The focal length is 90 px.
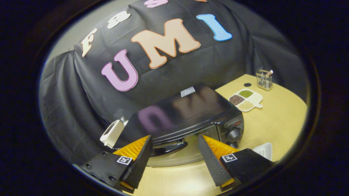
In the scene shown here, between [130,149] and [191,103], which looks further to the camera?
[191,103]

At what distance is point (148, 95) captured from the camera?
25.02 inches

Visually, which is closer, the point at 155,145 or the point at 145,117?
the point at 155,145

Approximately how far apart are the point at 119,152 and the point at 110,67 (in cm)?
70.3

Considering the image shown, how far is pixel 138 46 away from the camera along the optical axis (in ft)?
1.543

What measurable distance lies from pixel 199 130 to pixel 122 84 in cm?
64.1

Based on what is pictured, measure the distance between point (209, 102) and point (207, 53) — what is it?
0.492 metres

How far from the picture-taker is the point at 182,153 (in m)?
0.181

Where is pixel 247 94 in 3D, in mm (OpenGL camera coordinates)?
(404, 24, -391)

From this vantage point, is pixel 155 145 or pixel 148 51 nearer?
pixel 155 145

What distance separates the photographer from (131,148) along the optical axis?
0.089 metres

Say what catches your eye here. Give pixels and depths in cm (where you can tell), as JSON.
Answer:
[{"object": "black toaster oven", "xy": [188, 114], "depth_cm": 19.5}, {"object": "table", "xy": [278, 122]}]

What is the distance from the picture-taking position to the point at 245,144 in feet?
0.664

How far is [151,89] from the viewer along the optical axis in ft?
2.025

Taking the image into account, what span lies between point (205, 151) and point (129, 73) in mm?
636

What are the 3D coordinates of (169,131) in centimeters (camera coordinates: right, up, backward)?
(-0.9, -7.5, -16.9)

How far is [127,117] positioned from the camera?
71.6 cm

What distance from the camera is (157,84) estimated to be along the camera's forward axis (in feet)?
1.970
